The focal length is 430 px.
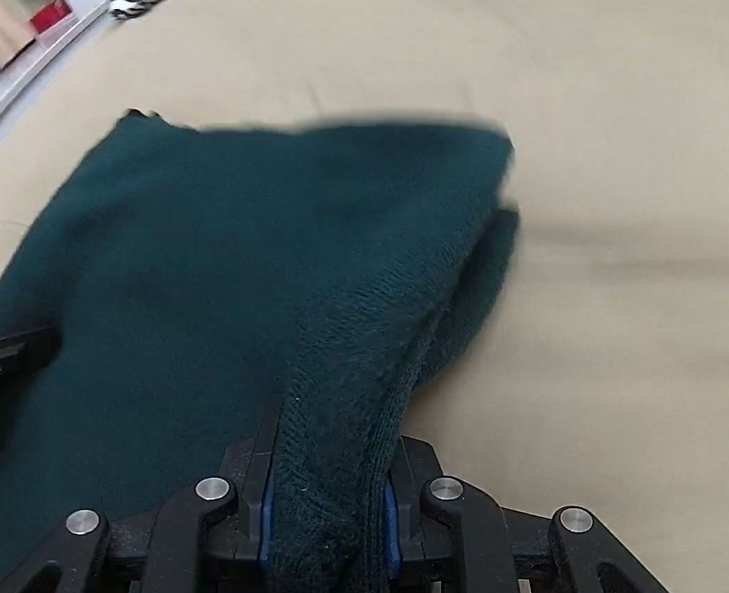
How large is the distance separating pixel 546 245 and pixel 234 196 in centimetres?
15.1

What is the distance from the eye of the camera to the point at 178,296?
182 millimetres

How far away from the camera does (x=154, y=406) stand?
0.525 ft

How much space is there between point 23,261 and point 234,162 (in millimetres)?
143

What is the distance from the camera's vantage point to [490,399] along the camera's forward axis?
156 mm

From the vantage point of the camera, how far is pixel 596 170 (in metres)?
0.20

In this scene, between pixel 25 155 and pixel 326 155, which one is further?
pixel 25 155

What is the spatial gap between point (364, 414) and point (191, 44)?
490 millimetres

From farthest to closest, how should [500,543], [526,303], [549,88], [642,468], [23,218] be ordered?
1. [23,218]
2. [549,88]
3. [526,303]
4. [642,468]
5. [500,543]

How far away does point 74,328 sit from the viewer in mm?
185

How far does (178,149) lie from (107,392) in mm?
149

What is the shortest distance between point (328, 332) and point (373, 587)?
0.216 feet

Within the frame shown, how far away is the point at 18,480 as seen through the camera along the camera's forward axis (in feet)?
0.48

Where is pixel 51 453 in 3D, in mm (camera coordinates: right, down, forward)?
(-146, 74, 154)

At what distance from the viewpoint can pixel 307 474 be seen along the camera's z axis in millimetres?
86

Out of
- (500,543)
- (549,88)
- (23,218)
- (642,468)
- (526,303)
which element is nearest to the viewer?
(500,543)

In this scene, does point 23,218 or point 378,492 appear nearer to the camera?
point 378,492

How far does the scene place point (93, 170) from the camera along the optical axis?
0.797 feet

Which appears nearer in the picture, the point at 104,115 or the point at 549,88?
the point at 549,88

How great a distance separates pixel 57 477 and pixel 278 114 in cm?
26.3

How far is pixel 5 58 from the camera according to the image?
143.8cm

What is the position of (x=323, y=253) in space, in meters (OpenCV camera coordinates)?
(-0.017, -0.017, 0.174)

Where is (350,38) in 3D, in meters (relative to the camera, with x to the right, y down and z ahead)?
(-0.009, -0.222, 0.324)
